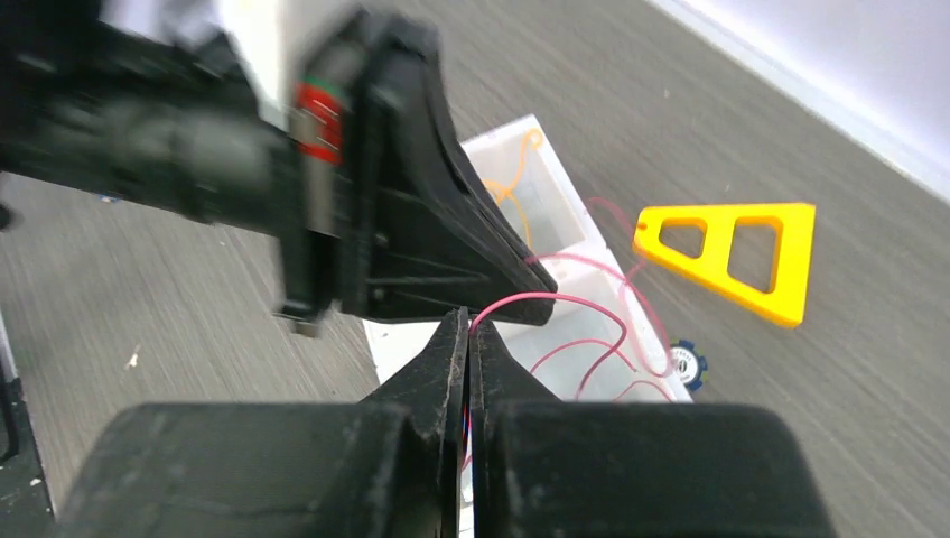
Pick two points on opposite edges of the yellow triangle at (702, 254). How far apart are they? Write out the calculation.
Physical span: about 12.5 cm
Opposite edges: (634, 246), (809, 267)
Span in the image = sqrt((809 - 634)^2 + (267 - 246)^2) = 176 px
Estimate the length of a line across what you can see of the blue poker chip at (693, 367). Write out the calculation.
Physical span: about 3.5 cm
Opposite edges: (681, 339), (701, 386)
Span in the image = sqrt((701 - 681)^2 + (386 - 339)^2) = 51 px
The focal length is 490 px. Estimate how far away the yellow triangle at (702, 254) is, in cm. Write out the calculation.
Depth = focal length * physical span / span in the image = 490 * 12.5 / 176 = 34.8 cm
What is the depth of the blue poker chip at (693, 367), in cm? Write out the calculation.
Depth = focal length * physical span / span in the image = 490 * 3.5 / 51 = 33.6 cm
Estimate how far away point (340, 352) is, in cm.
40.0
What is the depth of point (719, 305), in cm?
36.5
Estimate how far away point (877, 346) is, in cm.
33.7
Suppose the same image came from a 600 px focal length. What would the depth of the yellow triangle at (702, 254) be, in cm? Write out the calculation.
Depth = focal length * physical span / span in the image = 600 * 12.5 / 176 = 42.6 cm
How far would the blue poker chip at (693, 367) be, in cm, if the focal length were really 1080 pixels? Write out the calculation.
Depth = focal length * physical span / span in the image = 1080 * 3.5 / 51 = 74.1 cm
